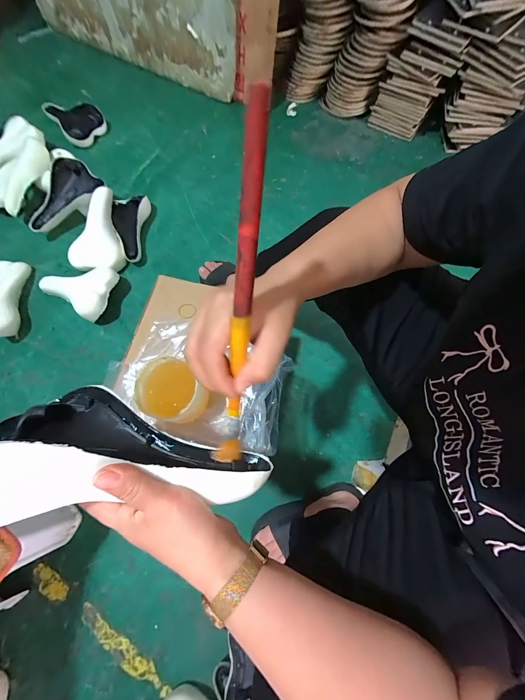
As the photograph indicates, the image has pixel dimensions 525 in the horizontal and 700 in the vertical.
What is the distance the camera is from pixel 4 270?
789 mm

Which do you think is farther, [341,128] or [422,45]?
[341,128]

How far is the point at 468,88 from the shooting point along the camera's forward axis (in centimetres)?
86.4

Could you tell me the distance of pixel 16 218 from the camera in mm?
866

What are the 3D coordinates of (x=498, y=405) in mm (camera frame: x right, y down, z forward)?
(182, 43, 209)

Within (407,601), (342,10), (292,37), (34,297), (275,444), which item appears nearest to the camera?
(407,601)

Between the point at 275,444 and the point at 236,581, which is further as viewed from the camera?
the point at 275,444

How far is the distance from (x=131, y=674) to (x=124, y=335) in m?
0.742

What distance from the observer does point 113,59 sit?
109.9 cm

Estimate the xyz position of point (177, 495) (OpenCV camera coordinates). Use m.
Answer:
(-0.068, 0.116, 0.217)

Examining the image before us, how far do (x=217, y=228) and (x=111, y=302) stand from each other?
411mm

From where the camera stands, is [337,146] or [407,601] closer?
[407,601]

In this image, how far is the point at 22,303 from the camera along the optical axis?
82.4 centimetres

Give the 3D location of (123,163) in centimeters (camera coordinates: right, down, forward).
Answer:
(-50.1, -67.0, 97.4)

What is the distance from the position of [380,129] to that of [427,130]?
6.84 inches

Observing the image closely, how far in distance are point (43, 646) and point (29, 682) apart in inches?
2.17

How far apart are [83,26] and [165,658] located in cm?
193.1

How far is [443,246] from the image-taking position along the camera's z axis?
9.92 inches

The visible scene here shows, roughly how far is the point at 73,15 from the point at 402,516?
176.1 cm

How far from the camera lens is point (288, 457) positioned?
2.217 feet

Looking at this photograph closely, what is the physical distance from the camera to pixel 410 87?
0.922 meters

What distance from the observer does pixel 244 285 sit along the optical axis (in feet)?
0.582

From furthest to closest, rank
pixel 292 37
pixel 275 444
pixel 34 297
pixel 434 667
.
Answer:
pixel 292 37 > pixel 34 297 > pixel 275 444 > pixel 434 667
